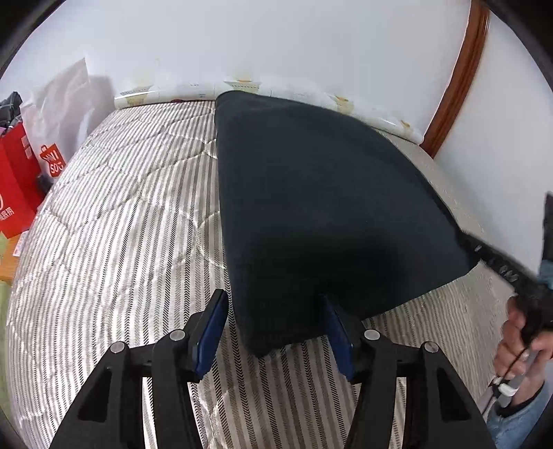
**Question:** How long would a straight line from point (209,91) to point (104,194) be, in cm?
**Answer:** 32

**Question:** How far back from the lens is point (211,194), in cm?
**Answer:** 21

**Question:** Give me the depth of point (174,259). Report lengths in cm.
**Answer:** 16

